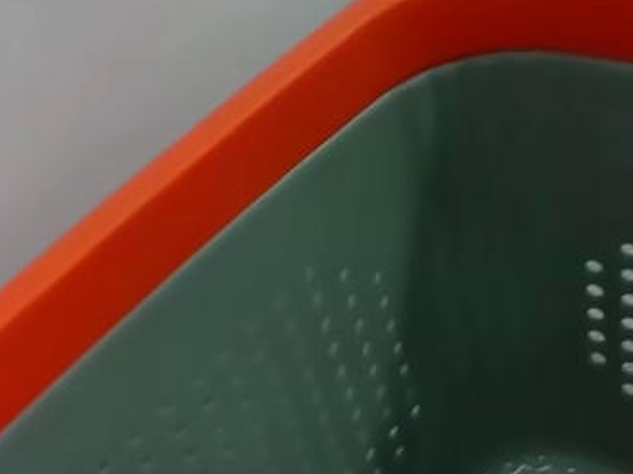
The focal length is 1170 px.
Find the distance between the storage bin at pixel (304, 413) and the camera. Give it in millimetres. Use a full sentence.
The range from the camera to the storage bin at pixel (304, 413) is 321 mm.

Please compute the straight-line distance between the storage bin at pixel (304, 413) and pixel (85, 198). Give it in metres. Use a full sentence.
In the real scene, the storage bin at pixel (304, 413) and pixel (85, 198) are separated by 0.088 m, point to point.

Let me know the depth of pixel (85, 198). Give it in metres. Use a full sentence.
In camera coordinates, pixel (85, 198) has a depth of 0.280 m.

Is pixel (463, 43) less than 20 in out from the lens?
yes

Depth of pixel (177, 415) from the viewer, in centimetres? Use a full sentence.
The range from the camera to pixel (177, 415) is 28.1 cm.

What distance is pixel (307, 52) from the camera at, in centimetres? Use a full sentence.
From where the picture was taken, pixel (307, 52) is about 27.3 cm away.

